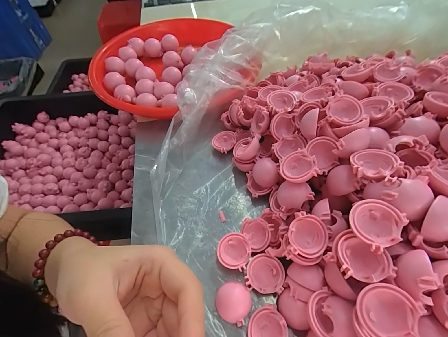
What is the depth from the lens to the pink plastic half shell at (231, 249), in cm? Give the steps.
Opposite edges: (233, 232), (233, 269)
Real span parallel to the image plane ≈ 3.2 cm
Span in the image = 269 - 232 = 37 px
Focal length ≈ 230 px
Depth = focal length × real span / span in the image = 230 × 3.2 / 37 = 19.9 cm
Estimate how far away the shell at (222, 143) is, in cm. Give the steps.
Opposite edges: (211, 141), (236, 141)
Real span parallel to the image plane ≈ 3.0 cm
Span in the image = 236 - 211 = 25 px
Depth = focal length × real span / span in the image = 230 × 3.0 / 25 = 27.6 cm
